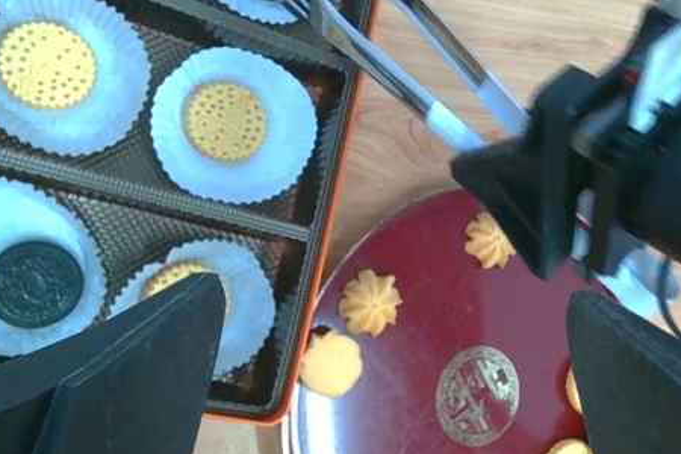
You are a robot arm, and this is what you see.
Suppose the image is cut down the middle and the two halves trade places. Would the round black cookie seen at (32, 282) then sit in the right-hand half? Format: JSON
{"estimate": "yes"}
Is the round black cookie closer to the image's right edge than to its left edge? Format: JSON
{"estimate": "no"}
